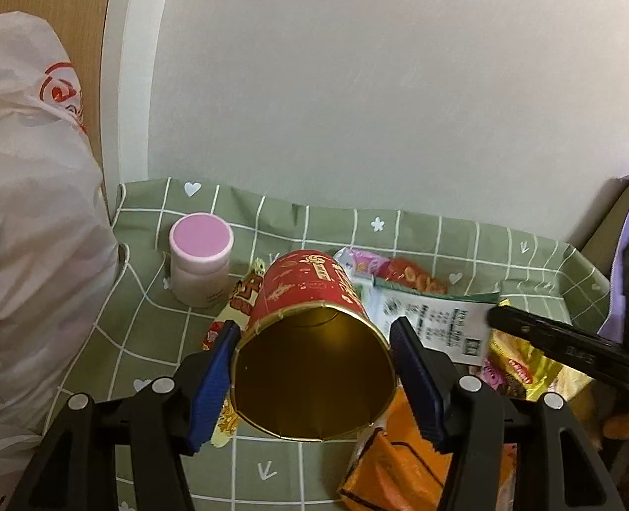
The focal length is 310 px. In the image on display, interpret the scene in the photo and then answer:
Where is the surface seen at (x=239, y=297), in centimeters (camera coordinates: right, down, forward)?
(-5.5, 3.1, 21.8)

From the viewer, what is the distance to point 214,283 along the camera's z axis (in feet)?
0.764

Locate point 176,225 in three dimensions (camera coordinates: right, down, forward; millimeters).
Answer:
(-106, -23, 216)

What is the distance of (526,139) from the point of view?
24.7 cm

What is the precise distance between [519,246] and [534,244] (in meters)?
0.029

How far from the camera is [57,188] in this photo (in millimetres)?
95

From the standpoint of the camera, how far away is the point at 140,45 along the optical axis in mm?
154

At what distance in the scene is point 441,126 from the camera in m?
0.244

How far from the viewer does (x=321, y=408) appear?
0.131 metres

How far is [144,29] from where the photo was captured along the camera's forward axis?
0.146 meters

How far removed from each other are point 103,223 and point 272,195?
0.568ft

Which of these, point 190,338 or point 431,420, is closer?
point 431,420

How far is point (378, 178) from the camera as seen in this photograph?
283mm

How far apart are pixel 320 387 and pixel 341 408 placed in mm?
18

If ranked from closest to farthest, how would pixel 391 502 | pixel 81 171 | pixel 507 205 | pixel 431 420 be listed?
1. pixel 431 420
2. pixel 81 171
3. pixel 391 502
4. pixel 507 205

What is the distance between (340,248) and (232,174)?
0.412ft

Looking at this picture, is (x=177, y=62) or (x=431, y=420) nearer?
(x=431, y=420)

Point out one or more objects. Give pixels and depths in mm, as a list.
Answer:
- red can (312, 332): 155 mm
- green checked cloth (268, 472): 172 mm
